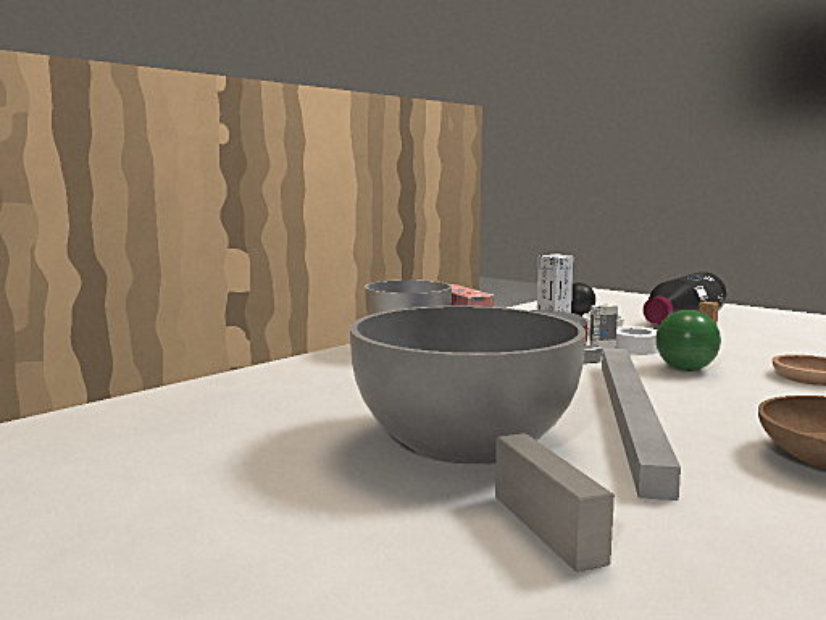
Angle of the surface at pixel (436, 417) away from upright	20 deg
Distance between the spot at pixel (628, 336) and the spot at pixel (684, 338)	9.1 cm
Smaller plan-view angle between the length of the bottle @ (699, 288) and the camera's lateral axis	50 deg
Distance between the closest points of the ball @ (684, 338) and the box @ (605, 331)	4.7 cm
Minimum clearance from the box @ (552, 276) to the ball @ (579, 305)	1.5 cm
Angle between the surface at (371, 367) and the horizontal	86 deg
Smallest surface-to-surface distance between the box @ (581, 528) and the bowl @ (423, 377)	1.4 cm
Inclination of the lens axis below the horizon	11 deg
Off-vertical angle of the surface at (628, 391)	89 deg
